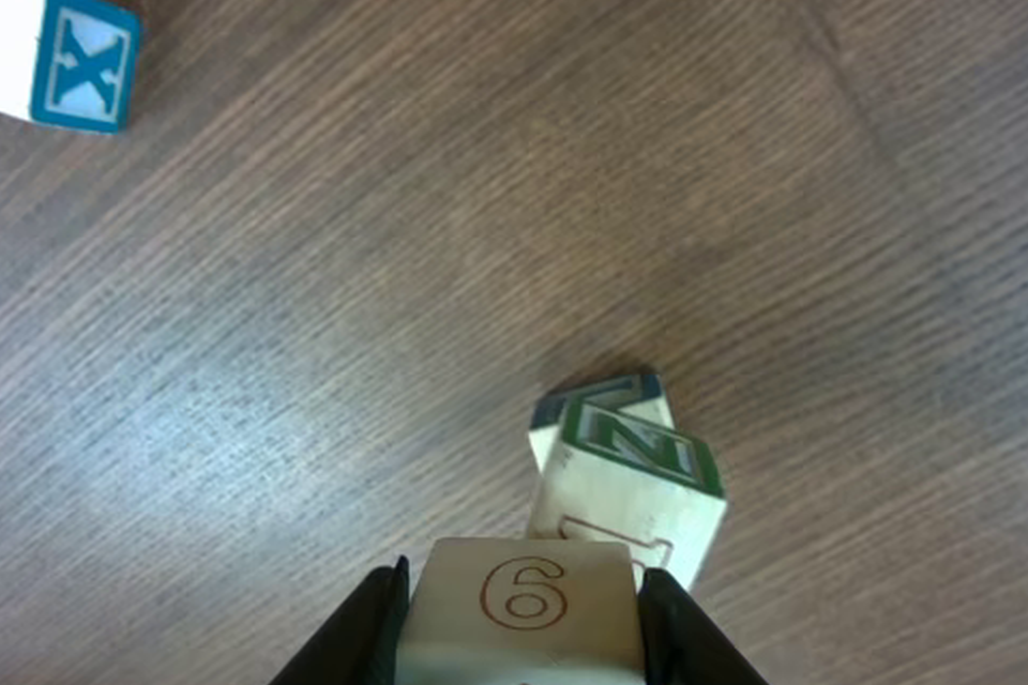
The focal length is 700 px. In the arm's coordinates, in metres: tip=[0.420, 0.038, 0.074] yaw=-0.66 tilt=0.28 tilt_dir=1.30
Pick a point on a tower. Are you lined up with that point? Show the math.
Tower: pixel (628, 497)
Going straight down, the gripper lands at: (521, 602)
Gap right in the picture: about 0.016 m
Gap up in the picture: about 0.006 m
Picture right, in the arm's axes = (cos(yaw), sin(yaw)) = (cos(-0.66), sin(-0.66)) = (0.790, -0.613)
Picture up, in the arm's axes = (-sin(yaw), cos(yaw)) = (0.613, 0.790)
Move = gap right * picture right + gap up * picture up = 0.016 * (0.790, -0.613) + 0.006 * (0.613, 0.790) = (0.016, -0.005) m
New position = tip + move = (0.420, 0.038) + (0.016, -0.005) = (0.436, 0.033) m
Distance to move = sqrt(0.016^2 + (-0.005)^2) = 0.017 m
Lined up (within 0.02 m)? 0.017 < 0.02, so yes
